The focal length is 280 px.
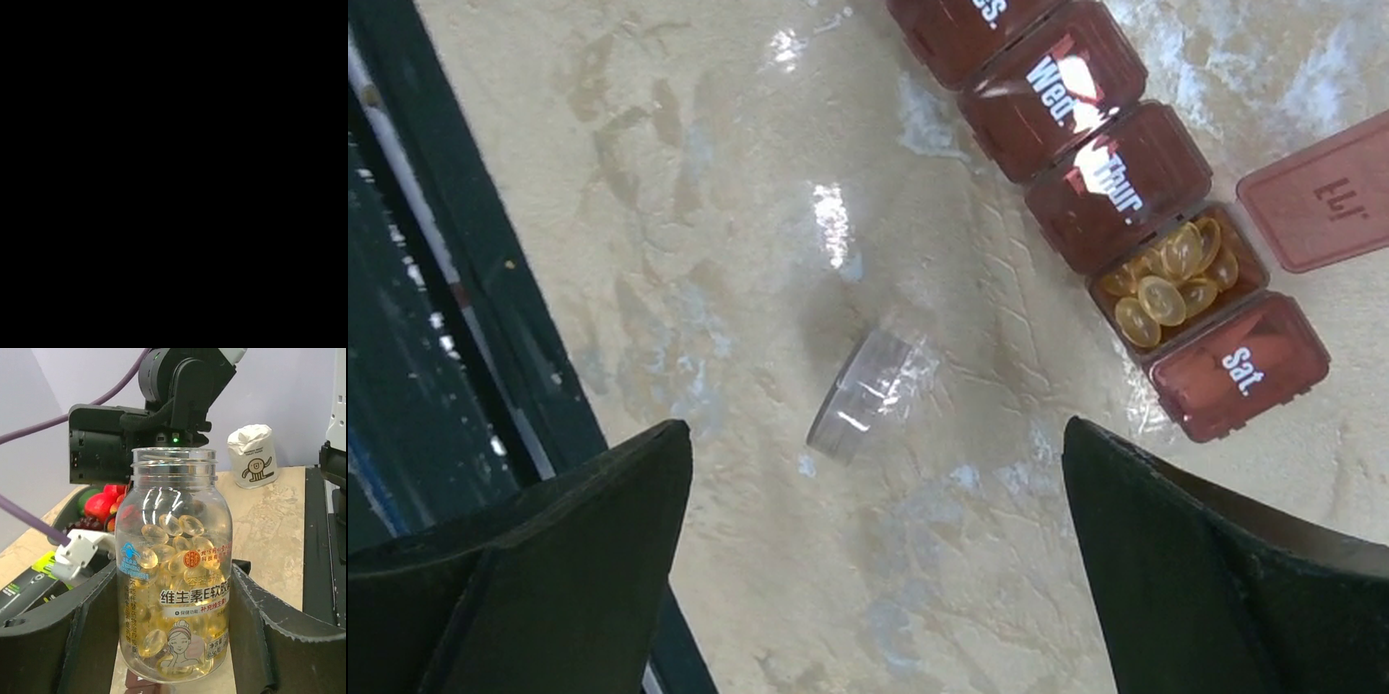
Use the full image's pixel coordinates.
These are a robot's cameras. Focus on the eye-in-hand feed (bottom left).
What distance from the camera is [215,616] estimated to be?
11.4cm

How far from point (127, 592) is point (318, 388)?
68.0 cm

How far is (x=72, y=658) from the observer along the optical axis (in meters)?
0.08

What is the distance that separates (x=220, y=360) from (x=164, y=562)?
0.20 meters

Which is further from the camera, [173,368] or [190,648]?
[173,368]

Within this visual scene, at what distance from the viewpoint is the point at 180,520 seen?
10.7cm

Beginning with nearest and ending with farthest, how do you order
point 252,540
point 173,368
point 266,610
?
1. point 266,610
2. point 173,368
3. point 252,540

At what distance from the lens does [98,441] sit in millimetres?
243

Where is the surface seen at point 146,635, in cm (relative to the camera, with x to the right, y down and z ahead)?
(-1.1, 4.6, 11.3)

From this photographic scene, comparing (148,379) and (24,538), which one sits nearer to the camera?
(148,379)

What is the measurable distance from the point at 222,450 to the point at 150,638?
28.50 inches

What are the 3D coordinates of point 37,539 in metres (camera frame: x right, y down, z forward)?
(-0.339, 0.046, 0.726)

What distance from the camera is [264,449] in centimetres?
59.4

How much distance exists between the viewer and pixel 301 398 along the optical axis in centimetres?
62.8

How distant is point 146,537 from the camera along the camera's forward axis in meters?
0.11

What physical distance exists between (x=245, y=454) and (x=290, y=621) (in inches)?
22.27

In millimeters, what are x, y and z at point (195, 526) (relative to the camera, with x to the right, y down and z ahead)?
(9, 2, 108)

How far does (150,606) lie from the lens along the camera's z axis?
4.36 inches

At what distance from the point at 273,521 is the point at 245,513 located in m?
0.06

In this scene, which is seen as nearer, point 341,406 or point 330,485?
point 341,406

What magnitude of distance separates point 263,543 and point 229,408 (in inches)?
15.44

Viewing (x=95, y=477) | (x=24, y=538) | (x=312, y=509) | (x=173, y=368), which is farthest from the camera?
(x=24, y=538)

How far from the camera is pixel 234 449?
1.999ft
